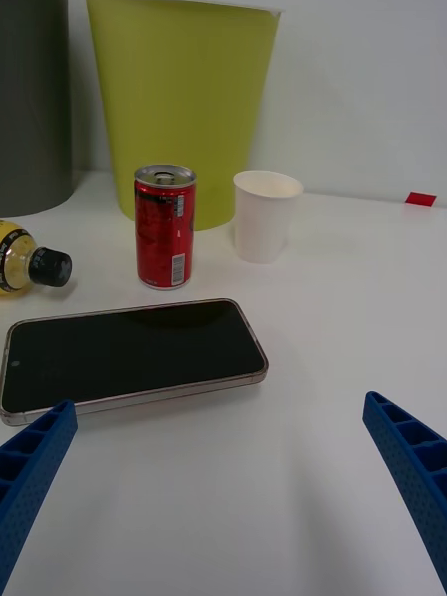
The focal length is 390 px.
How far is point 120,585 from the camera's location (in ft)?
0.608

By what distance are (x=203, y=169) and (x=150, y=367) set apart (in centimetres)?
26.0

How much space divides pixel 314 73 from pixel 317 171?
0.136 m

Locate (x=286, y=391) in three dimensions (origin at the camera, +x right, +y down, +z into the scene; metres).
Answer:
(0.046, 0.069, 0.290)

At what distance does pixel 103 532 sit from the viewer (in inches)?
7.97

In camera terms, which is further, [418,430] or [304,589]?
[304,589]

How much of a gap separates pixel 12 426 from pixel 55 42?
0.381 meters

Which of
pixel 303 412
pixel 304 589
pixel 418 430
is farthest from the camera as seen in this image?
pixel 303 412

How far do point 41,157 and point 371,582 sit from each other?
0.482 meters

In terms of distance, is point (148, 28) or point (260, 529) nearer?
point (260, 529)

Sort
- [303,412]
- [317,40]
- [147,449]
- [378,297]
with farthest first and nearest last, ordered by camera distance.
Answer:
1. [317,40]
2. [378,297]
3. [303,412]
4. [147,449]

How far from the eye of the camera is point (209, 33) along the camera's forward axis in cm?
33.7

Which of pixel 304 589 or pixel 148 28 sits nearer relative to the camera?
pixel 304 589

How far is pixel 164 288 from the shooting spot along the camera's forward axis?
0.373 m

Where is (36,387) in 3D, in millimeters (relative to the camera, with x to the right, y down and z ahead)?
(-111, 53, 232)

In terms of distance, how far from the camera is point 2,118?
1.279 feet

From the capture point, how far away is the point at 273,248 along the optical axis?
1.381ft

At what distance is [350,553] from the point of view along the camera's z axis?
0.207 meters

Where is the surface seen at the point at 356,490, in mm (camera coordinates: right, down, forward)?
(79, 115, 234)

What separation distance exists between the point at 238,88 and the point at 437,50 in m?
0.299

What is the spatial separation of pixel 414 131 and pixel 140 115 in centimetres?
39.8

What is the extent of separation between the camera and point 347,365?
31.7 cm

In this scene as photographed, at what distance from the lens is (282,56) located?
507 mm
